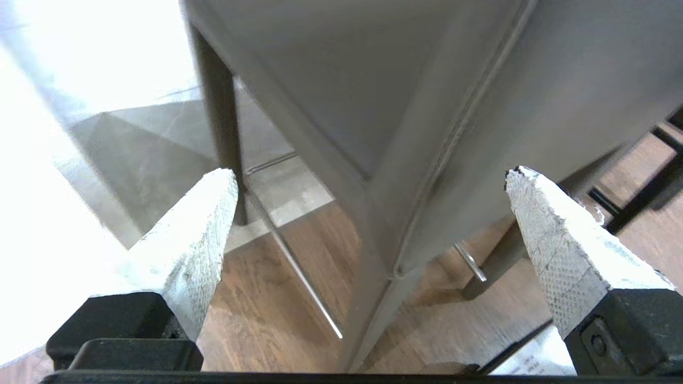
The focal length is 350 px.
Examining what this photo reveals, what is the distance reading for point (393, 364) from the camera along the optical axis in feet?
2.27

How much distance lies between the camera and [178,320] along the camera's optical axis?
87 millimetres

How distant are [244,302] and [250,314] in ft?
0.10

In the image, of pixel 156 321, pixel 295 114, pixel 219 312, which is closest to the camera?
pixel 156 321

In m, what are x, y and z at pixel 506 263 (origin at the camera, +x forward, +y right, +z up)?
(0.610, 0.289, -0.116)

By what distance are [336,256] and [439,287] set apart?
9.84 inches

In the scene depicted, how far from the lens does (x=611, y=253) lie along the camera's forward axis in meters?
0.09

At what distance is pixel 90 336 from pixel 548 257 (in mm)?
119

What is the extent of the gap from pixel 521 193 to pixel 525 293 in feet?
2.72

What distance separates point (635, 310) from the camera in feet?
0.24

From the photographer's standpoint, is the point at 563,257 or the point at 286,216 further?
the point at 286,216

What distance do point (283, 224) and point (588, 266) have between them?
2.607ft

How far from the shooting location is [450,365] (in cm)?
70.2

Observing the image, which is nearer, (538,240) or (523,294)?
(538,240)

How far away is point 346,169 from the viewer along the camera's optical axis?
239 millimetres

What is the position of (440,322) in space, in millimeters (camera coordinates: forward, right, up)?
(754, 214, -272)

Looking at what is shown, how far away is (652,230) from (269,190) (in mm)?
1104

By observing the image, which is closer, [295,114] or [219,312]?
[295,114]

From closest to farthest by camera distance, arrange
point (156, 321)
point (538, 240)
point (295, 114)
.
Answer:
point (156, 321) < point (538, 240) < point (295, 114)

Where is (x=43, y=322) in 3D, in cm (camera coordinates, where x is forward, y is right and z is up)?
(65.1, -56.2, -23.5)

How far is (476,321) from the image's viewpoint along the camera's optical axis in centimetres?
76.7

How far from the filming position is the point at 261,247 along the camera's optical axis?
2.641 feet

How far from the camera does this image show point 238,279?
754 millimetres
